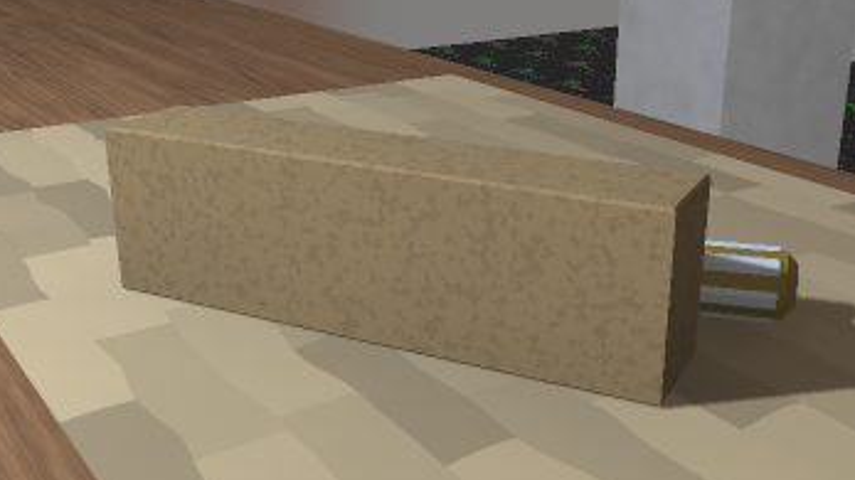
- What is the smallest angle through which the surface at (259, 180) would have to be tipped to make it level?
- 90 deg
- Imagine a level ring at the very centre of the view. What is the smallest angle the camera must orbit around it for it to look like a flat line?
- 20 deg
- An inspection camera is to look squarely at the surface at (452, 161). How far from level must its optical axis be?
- 90 deg
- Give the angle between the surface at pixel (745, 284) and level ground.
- 67 deg
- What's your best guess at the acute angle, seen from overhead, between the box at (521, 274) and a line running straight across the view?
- 28 deg
